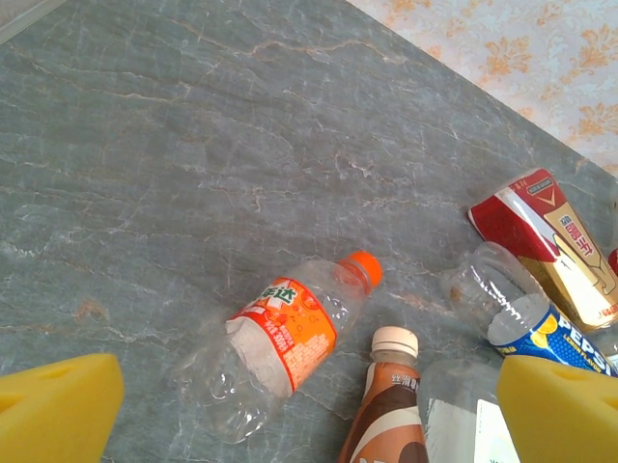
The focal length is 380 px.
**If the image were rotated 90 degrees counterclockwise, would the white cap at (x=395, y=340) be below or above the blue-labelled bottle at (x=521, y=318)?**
Below

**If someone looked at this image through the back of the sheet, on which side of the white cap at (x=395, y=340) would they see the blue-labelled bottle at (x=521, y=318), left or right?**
Left

